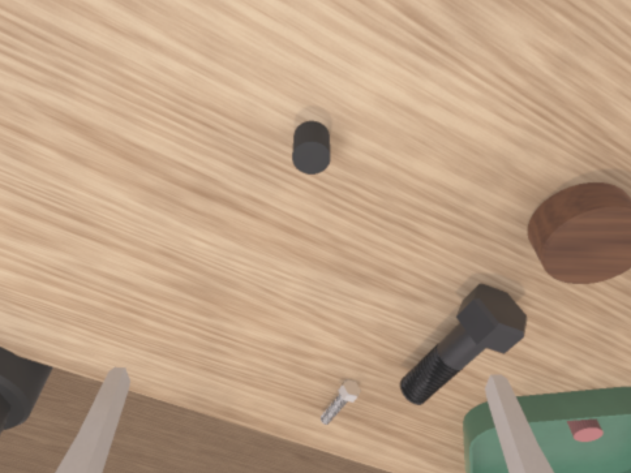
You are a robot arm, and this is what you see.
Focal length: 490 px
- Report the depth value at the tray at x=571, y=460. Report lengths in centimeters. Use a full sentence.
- Along the camera's viewing axis, the tray at x=571, y=460 is 41 cm out.
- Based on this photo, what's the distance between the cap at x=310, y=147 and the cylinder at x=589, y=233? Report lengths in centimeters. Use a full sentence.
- From the cap at x=310, y=147 to the cylinder at x=589, y=233 it is 14 cm.
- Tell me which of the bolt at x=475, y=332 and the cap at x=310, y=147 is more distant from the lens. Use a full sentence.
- Comparing how far the bolt at x=475, y=332 and the cap at x=310, y=147 are from the camera, the farther is the bolt.
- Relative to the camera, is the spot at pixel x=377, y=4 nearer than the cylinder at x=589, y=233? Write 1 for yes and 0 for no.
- 1
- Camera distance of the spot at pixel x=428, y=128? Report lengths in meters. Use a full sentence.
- The z-distance from the camera to the spot at pixel x=428, y=128 is 0.22 m.
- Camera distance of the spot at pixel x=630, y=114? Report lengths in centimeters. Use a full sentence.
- From the viewpoint of this photo, the spot at pixel x=630, y=114 is 21 cm away.
